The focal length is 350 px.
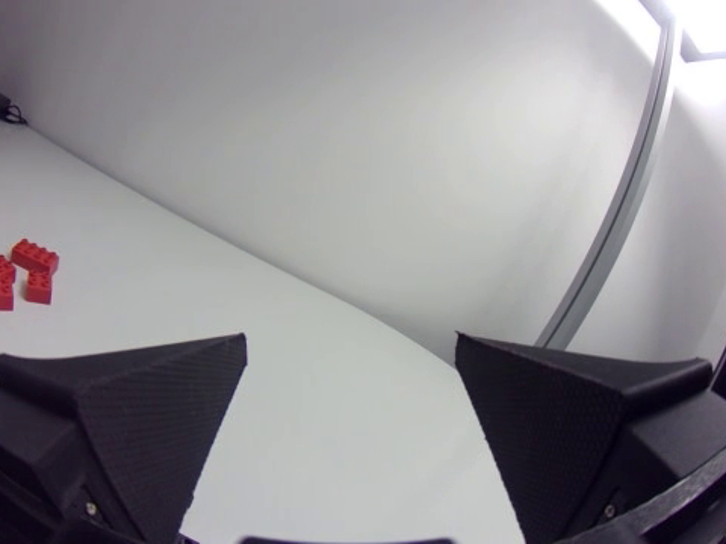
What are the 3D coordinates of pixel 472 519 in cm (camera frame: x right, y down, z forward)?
(12.5, 28.2, 30.2)

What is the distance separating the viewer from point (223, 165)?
710 millimetres

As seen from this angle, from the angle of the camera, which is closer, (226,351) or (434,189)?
(226,351)

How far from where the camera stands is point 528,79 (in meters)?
0.698

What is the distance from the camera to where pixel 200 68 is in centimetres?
63.5

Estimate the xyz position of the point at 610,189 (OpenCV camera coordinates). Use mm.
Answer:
(727, -231, 799)

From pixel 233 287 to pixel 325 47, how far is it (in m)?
0.554

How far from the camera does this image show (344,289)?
0.822 m

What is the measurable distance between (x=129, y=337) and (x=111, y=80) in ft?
2.475

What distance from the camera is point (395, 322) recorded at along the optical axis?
2.818ft

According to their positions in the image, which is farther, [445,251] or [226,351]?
[445,251]

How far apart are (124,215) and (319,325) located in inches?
17.34

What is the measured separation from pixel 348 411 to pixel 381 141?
22.28 inches

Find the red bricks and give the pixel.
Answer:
[38, 256]

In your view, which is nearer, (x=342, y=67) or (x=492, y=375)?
(x=492, y=375)

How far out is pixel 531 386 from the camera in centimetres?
7.2

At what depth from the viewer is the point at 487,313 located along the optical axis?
2.865 ft

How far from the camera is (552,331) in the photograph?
649mm
